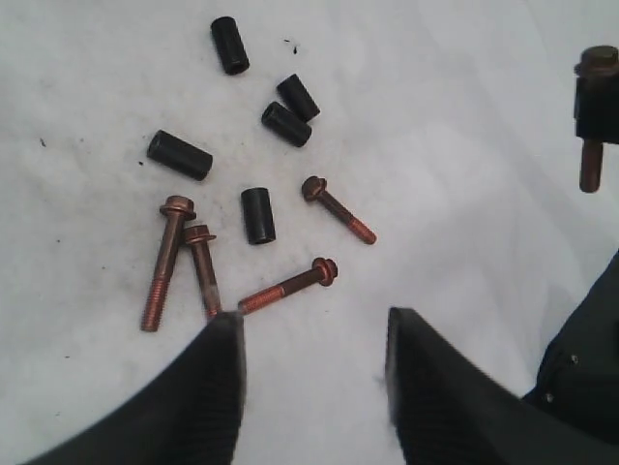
Roughly how far is the surface at [103, 257] from the surface at [106, 61] in the actual scene?
[a] 0.118 metres [b] 0.056 metres
Answer: [a] 0.118 metres
Which is further into the scene, the surface at [106, 61] or the surface at [457, 387]?
[a] the surface at [457, 387] [b] the surface at [106, 61]
Answer: [b] the surface at [106, 61]
Estimate how far from the lens the surface at [103, 257] is.
[a] 0.251 metres [b] 0.496 metres
Answer: [a] 0.251 metres
Can you see whether the surface at [568, 152] or the surface at [24, 62] is farther from the camera?
[a] the surface at [24, 62] [b] the surface at [568, 152]
Answer: [b] the surface at [568, 152]
Is the surface at [609, 227] nearer the camera than the surface at [234, 63], or is it the reverse?
[a] the surface at [609, 227] [b] the surface at [234, 63]
Answer: [b] the surface at [234, 63]
Give an estimate of the distance between the surface at [234, 63] and the surface at [24, 62].
[a] 0.195 metres [b] 0.051 metres [c] 0.125 metres [d] 0.080 metres
Answer: [c] 0.125 metres
